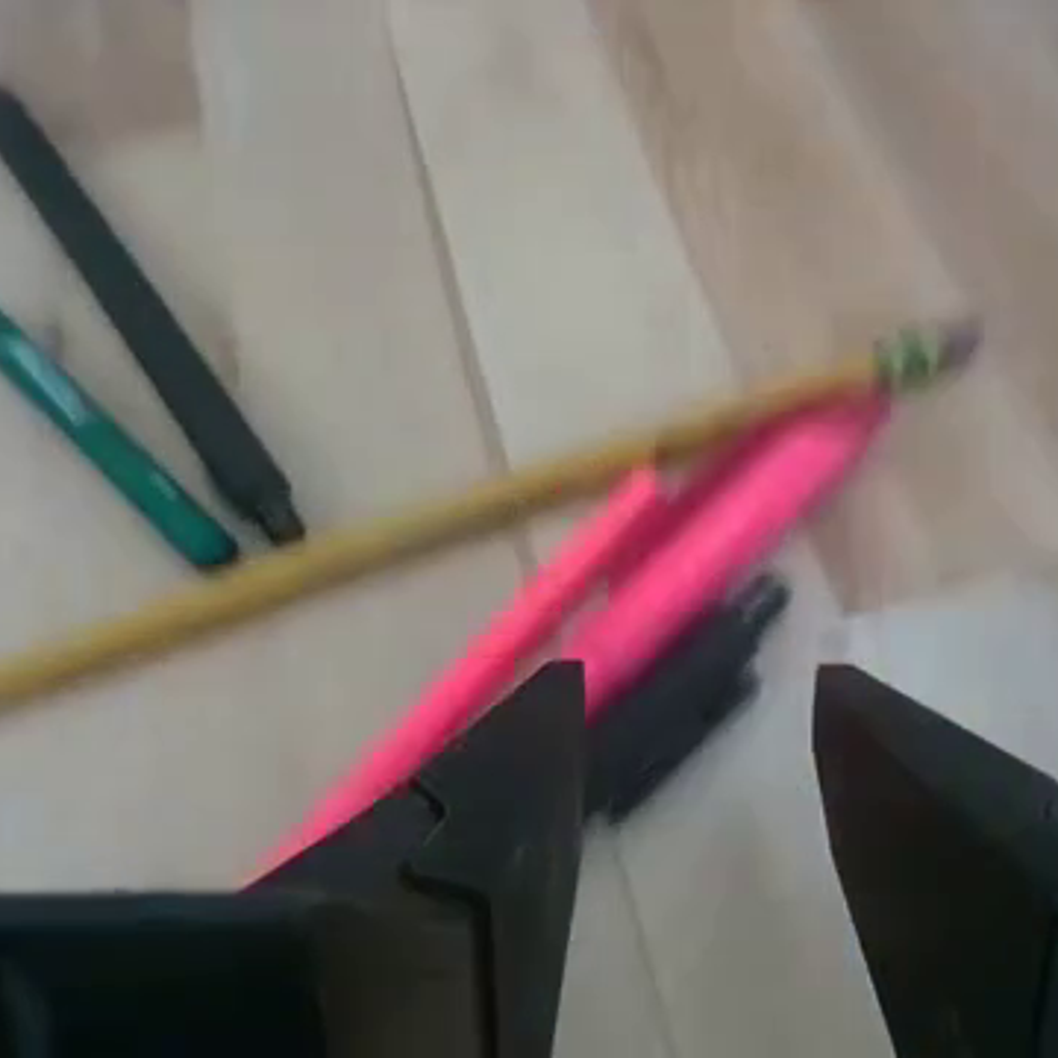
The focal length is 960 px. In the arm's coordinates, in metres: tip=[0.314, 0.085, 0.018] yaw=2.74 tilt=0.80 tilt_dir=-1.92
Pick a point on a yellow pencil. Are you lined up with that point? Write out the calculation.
Yellow pencil: at (912, 357)
Spot straight below the gripper: (695, 764)
Error right in the picture ≈ 0.040 m
Error up in the picture ≈ 0.070 m
Picture right, in the arm's axes = (cos(yaw), sin(yaw)) = (cos(2.74), sin(2.74)) = (-0.920, 0.391)
Picture up, in the arm's axes = (-sin(yaw), cos(yaw)) = (-0.391, -0.920)
Move = error right · picture right + error up · picture up = 0.040 · (-0.920, 0.391) + 0.070 · (-0.391, -0.920) = (-0.064, -0.049) m
New position = tip + move = (0.314, 0.085) + (-0.064, -0.049) = (0.250, 0.036) m
Distance to move = √((-0.064)² + (-0.049)²) = 0.081 m
Lined up (within 0.02 m)? 0.081 ≥ 0.02, so no
